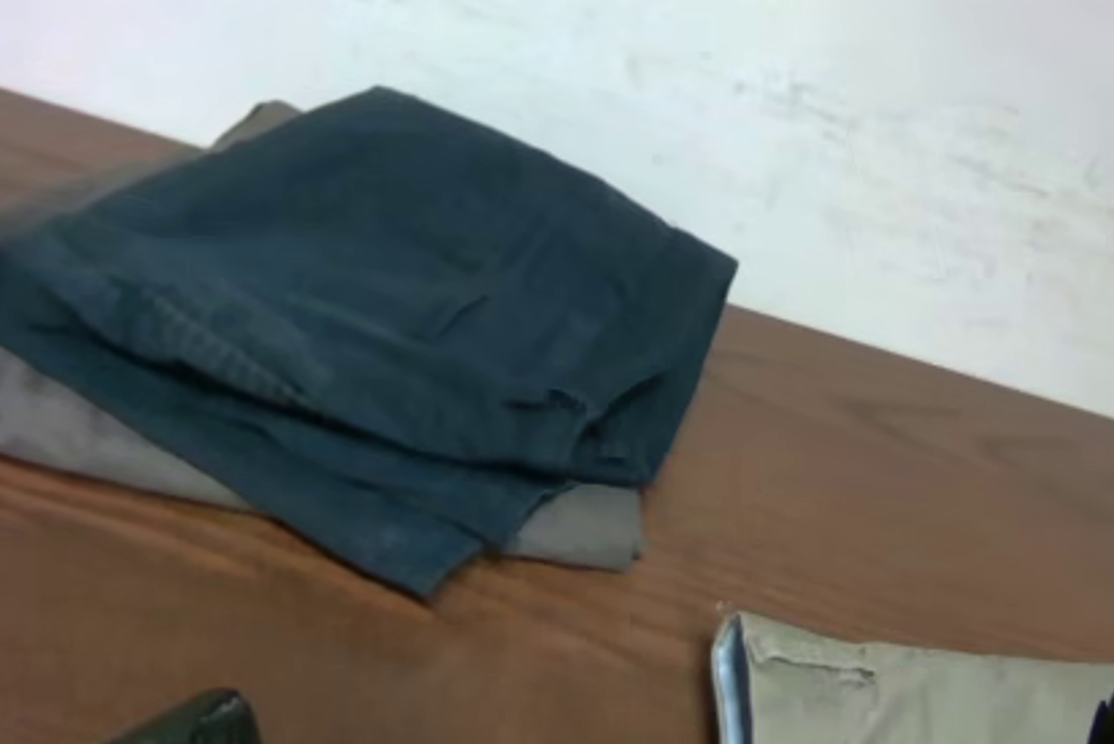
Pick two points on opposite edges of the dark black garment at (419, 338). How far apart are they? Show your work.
Real size ≈ 27.6 cm
Edge pixels: (150, 178), (652, 477)
Size in the image = √((652 - 150)² + (477 - 178)²) = 584 px
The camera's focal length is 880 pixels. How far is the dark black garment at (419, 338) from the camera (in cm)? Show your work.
Distance = focal length × real size / size in the image = 880 × 27.6 / 584 = 41.6 cm
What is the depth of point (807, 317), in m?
0.62
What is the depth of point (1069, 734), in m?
0.36
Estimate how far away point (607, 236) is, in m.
0.48
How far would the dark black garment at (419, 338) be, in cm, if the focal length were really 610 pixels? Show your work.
Distance = focal length × real size / size in the image = 610 × 27.6 / 584 = 28.8 cm
